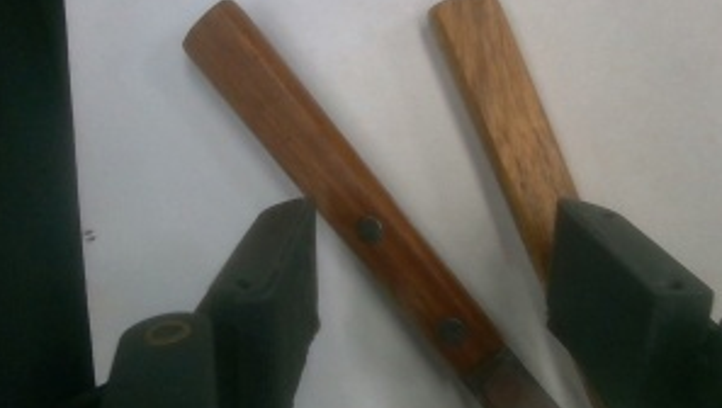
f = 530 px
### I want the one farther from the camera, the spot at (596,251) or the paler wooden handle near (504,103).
The paler wooden handle near (504,103)

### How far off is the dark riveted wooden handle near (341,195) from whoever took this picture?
11.4 centimeters

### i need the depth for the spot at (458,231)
12.2 centimeters

